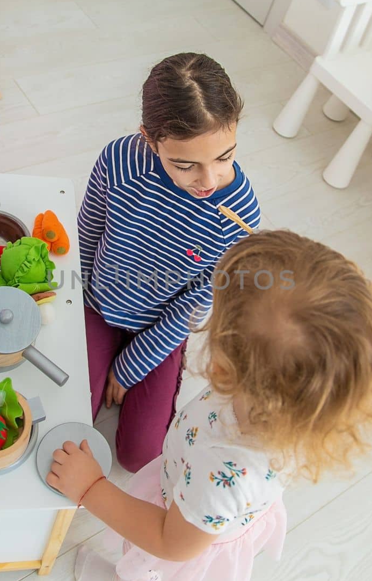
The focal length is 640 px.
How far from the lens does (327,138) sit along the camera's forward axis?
2.08 meters

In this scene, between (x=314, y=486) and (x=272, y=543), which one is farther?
(x=314, y=486)

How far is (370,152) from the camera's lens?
6.97ft

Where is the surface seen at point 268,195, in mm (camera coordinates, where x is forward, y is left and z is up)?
(1845, -237, 275)

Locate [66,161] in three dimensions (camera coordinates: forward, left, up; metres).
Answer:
(1.72, 0.33, 0.35)

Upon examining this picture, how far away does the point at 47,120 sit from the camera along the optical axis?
5.90 feet

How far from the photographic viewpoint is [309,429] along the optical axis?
59 cm

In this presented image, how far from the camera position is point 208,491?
0.67 meters

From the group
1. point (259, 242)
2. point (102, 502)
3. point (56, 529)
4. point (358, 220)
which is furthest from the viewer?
point (358, 220)

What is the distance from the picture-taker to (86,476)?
31.1 inches

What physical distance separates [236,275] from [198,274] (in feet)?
1.53

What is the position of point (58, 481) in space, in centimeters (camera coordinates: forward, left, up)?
(79, 16, -24)

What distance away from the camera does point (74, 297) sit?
99 cm

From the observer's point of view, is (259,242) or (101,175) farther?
(101,175)

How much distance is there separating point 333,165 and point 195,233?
1046 millimetres

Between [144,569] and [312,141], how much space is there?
1488 mm

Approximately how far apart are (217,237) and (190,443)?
370 mm

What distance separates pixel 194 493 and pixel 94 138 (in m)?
1.31

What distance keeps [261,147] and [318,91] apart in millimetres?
429

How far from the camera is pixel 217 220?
988 millimetres

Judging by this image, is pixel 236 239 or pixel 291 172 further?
pixel 291 172

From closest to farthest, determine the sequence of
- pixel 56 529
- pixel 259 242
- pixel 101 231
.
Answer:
pixel 259 242 → pixel 56 529 → pixel 101 231

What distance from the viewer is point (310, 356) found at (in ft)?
1.81
